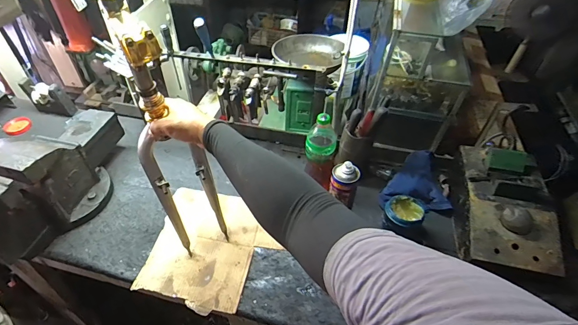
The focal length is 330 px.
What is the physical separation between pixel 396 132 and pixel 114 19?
1005 mm

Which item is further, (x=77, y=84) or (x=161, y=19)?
(x=77, y=84)

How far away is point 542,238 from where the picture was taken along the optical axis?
0.82 meters

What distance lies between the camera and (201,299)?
77.1 cm

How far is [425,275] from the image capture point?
275mm

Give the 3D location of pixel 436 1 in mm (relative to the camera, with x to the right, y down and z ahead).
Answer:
(413, -456, 1009)

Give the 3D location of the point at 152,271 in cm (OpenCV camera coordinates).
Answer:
(-35.3, 28.1, 81.0)

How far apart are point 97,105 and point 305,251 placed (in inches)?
59.01

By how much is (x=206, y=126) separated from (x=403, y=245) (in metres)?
0.36

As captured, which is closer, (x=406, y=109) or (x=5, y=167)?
(x=5, y=167)

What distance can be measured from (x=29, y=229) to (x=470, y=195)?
1.12 m

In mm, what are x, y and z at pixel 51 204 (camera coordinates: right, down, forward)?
(-630, 111, 806)

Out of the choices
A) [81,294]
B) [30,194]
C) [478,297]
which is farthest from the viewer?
[81,294]

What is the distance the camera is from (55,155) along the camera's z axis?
779mm

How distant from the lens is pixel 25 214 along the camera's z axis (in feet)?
2.51

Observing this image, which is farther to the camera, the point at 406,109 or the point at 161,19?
the point at 161,19

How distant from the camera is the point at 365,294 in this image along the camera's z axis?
1.015ft

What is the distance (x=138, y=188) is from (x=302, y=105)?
0.62 m

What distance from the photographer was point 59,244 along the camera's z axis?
2.758 ft

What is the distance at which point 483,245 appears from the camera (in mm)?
806

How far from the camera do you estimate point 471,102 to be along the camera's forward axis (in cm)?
129.0

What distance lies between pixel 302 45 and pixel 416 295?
106.1cm

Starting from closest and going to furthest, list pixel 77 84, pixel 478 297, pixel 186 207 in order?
pixel 478 297 < pixel 186 207 < pixel 77 84
